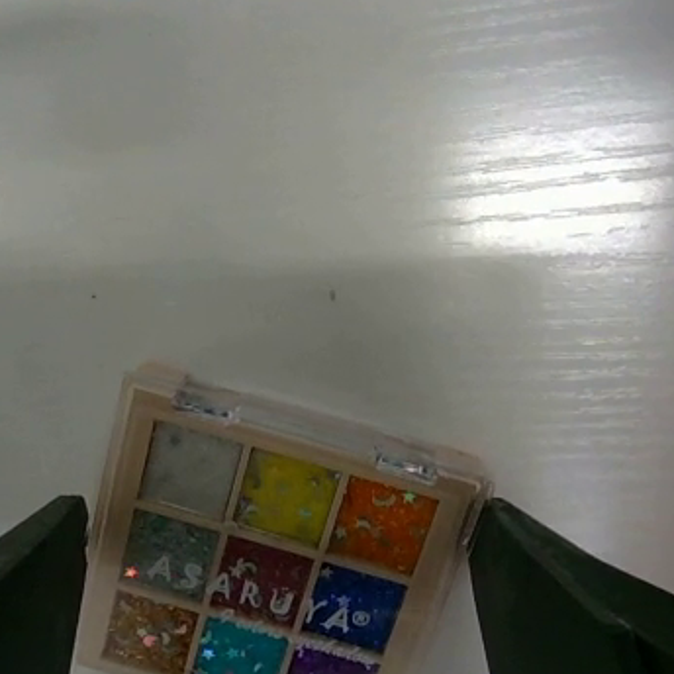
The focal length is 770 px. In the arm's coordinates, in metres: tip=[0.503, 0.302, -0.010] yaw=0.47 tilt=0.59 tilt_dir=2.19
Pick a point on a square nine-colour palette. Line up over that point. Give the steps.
Square nine-colour palette: pixel (271, 567)
Where the gripper would land: (280, 511)
Error right in the picture ≈ -0.001 m
Error up in the picture ≈ -0.008 m
Picture right, in the arm's axes = (cos(yaw), sin(yaw)) = (cos(0.47), sin(0.47)) = (0.892, 0.453)
Picture up, in the arm's axes = (-sin(yaw), cos(yaw)) = (-0.453, 0.892)
Move = error right * picture right + error up * picture up = -0.001 * (0.892, 0.453) + (-0.008) * (-0.453, 0.892) = (0.003, -0.008) m
Goal = tip + move = (0.503, 0.302) + (0.003, -0.008) = (0.506, 0.294) m
Length of the move = sqrt(0.003^2 + (-0.008)^2) = 0.009 m
Lined up to begin with (within 0.02 m)? 0.009 < 0.02, so yes
